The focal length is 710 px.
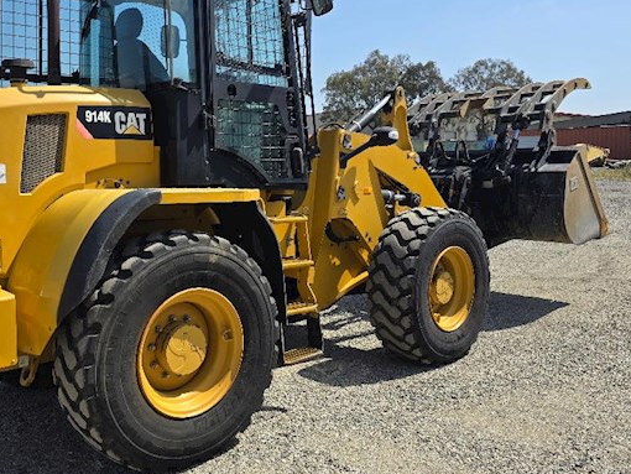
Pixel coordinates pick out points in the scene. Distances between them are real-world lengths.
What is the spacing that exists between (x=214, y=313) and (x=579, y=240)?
4975mm

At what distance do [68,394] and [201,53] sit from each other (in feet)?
7.18

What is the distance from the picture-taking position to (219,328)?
3.98 meters

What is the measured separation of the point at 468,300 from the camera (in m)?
6.03

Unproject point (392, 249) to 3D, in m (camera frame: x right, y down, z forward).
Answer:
(0.58, 0.09, 5.43)

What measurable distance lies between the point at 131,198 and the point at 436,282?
2.99 metres

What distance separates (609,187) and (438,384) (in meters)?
20.7

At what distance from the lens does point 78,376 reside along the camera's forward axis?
3.31 metres

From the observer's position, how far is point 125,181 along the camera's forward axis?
4083 millimetres

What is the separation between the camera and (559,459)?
3906mm

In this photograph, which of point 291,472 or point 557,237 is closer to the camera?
point 291,472

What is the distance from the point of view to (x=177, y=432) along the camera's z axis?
365cm

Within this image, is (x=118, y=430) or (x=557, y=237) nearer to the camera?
(x=118, y=430)

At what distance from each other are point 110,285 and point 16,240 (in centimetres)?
63

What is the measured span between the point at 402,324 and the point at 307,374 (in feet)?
2.60

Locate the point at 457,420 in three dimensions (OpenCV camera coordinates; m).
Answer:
(0.85, 1.11, 4.44)

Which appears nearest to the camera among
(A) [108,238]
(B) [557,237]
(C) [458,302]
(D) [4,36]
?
(A) [108,238]

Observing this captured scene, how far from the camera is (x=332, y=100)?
175 ft

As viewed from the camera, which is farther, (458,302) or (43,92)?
(458,302)

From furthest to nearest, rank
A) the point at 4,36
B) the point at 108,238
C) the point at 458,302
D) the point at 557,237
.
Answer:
1. the point at 557,237
2. the point at 458,302
3. the point at 4,36
4. the point at 108,238

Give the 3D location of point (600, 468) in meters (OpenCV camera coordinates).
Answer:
(1.45, 1.18, 3.81)

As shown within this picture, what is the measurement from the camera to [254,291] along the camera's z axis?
157 inches

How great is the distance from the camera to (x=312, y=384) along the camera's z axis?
508 centimetres
